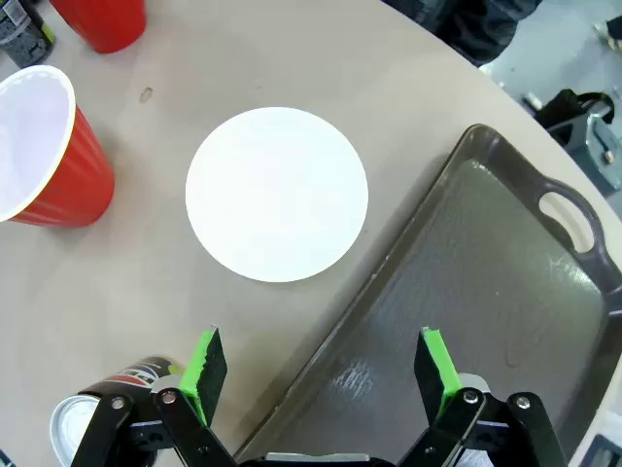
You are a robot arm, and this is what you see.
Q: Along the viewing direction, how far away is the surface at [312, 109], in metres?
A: 0.277 metres
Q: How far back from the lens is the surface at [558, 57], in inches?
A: 52.8 inches
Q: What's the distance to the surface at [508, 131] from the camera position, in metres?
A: 0.301 metres
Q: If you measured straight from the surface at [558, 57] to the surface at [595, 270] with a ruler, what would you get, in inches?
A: 69.3 inches
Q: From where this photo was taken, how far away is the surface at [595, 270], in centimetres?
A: 28.0 centimetres
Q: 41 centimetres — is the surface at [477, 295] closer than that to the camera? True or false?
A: true
